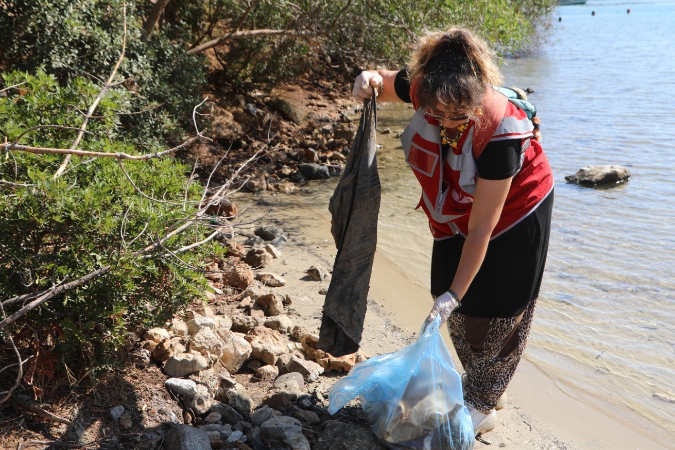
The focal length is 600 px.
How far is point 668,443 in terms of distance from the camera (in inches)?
141

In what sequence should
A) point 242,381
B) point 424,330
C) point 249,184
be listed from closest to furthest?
point 424,330, point 242,381, point 249,184

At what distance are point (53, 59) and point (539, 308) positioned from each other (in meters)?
4.79

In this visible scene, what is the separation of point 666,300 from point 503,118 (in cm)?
375

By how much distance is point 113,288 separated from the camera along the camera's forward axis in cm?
272

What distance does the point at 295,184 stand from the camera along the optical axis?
7953 millimetres

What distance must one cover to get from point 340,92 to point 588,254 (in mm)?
7698

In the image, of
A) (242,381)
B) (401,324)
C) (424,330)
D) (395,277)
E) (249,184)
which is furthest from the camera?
(249,184)

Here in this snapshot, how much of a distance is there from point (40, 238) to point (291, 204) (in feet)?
14.4

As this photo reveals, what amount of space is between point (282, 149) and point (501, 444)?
650 cm

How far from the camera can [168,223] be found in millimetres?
3085

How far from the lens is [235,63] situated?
9965mm

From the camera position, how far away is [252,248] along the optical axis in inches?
209

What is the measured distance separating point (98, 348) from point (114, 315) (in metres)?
0.25

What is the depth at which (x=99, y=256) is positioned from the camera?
2726 mm

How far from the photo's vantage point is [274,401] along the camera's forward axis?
321cm

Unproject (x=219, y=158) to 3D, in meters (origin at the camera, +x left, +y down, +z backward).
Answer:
(1.65, -0.92, -8.38)

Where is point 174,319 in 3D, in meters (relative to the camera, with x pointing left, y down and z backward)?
(0.98, 0.57, -3.62)

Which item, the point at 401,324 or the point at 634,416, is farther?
the point at 401,324

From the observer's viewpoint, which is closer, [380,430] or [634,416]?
[380,430]

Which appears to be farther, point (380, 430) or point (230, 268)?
point (230, 268)

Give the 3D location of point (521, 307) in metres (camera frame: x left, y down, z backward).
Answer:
(-0.85, 0.38, -2.83)

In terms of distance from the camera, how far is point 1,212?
8.90 ft
